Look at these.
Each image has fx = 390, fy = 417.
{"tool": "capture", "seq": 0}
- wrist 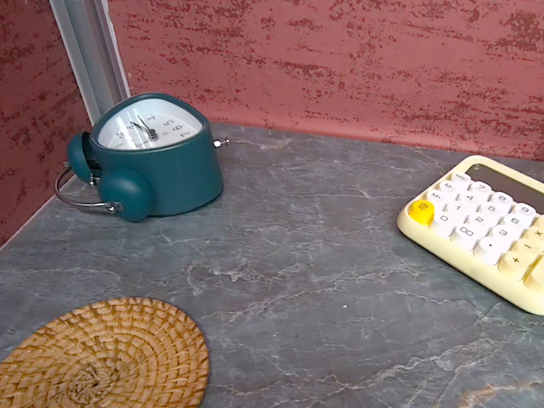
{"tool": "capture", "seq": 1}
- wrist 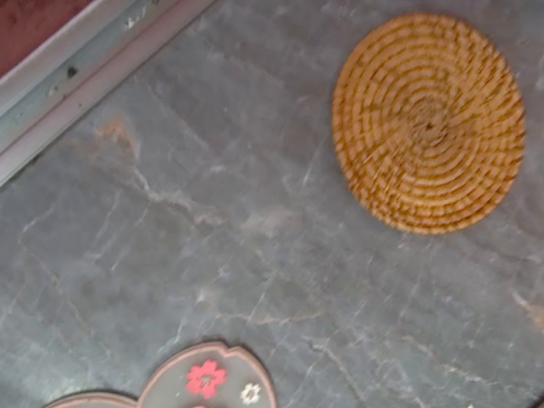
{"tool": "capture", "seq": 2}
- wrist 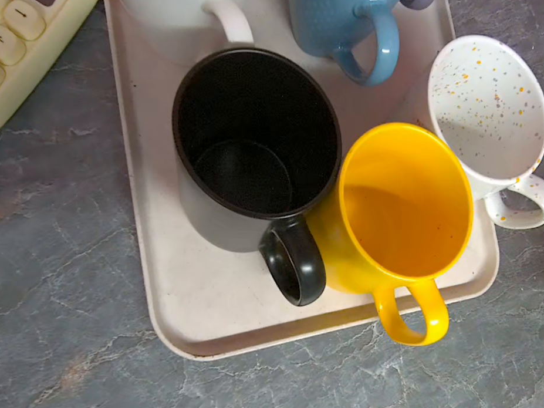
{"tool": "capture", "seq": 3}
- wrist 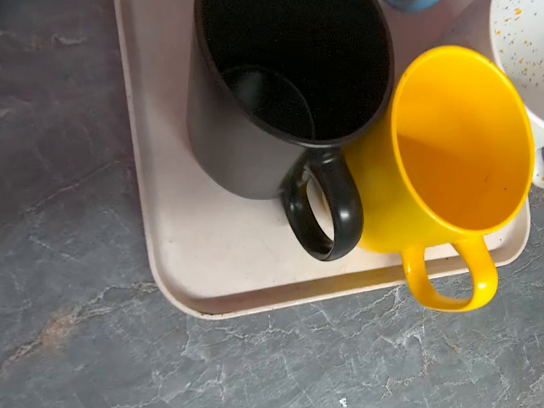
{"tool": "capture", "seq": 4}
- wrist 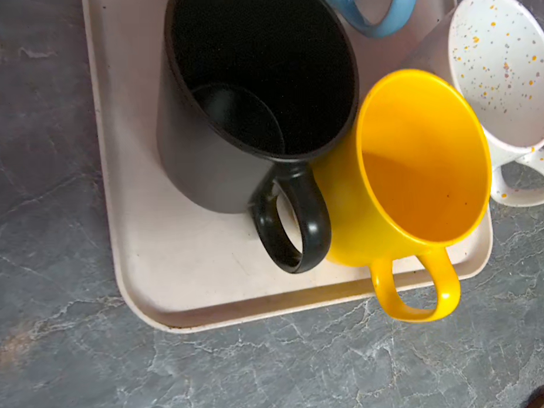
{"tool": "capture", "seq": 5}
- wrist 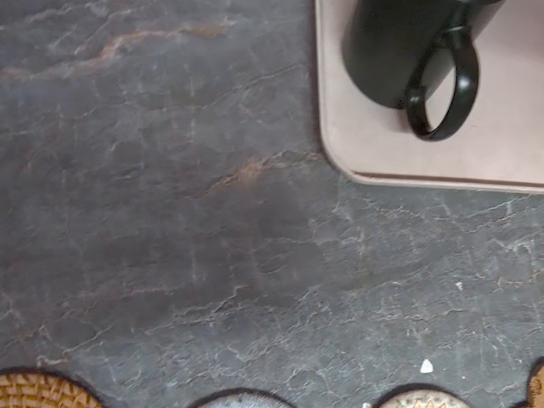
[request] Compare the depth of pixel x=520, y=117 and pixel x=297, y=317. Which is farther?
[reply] Of pixel x=520, y=117 and pixel x=297, y=317, the one sitting further away is pixel x=520, y=117.
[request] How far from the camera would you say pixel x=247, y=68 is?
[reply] In this image, the depth of pixel x=247, y=68 is roughly 11.7 in.
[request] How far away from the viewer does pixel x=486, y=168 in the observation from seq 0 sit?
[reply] The range from the camera to pixel x=486, y=168 in the observation from seq 0 is 12.8 in.
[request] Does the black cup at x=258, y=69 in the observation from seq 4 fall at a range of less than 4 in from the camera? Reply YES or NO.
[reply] NO.
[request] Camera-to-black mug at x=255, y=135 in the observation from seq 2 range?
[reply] Along the camera's viewing axis, the black mug at x=255, y=135 in the observation from seq 2 is 11.3 in out.
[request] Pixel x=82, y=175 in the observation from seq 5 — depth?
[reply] Pixel x=82, y=175 in the observation from seq 5 sits 10.4 in from the camera.
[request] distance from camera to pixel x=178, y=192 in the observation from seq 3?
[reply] The distance from the camera to pixel x=178, y=192 in the observation from seq 3 is 9.4 in.
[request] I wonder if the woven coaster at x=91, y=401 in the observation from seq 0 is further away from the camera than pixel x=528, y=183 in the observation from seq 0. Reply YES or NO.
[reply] NO.
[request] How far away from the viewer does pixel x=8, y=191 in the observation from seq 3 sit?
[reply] The depth at pixel x=8, y=191 in the observation from seq 3 is 8.9 in.
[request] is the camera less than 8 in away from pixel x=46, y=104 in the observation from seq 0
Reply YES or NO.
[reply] NO.
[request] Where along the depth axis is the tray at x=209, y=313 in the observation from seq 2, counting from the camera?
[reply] From where the picture was taken, the tray at x=209, y=313 in the observation from seq 2 is about 10.6 in away.
